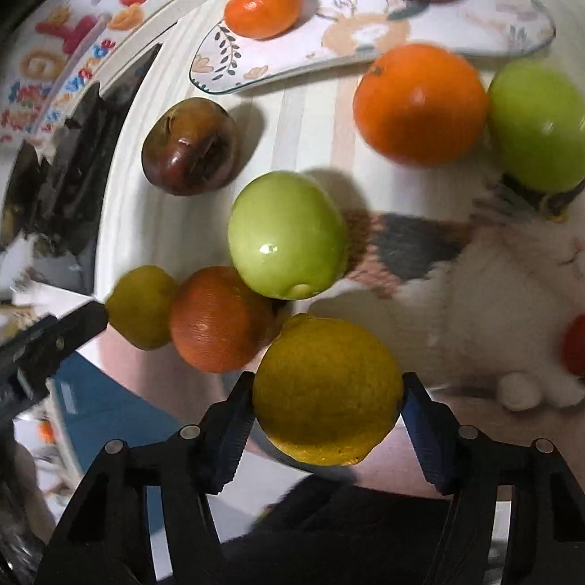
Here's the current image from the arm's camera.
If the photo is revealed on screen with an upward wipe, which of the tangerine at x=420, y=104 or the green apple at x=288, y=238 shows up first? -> the green apple
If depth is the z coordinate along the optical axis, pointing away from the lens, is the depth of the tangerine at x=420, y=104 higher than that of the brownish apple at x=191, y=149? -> no
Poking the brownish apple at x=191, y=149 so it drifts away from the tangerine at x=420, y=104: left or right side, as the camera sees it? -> right
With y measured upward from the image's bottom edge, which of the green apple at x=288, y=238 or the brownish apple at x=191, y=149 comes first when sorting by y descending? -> the brownish apple
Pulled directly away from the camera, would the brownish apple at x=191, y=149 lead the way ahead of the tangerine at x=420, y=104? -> yes
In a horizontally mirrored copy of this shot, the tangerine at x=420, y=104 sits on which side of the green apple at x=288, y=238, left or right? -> left
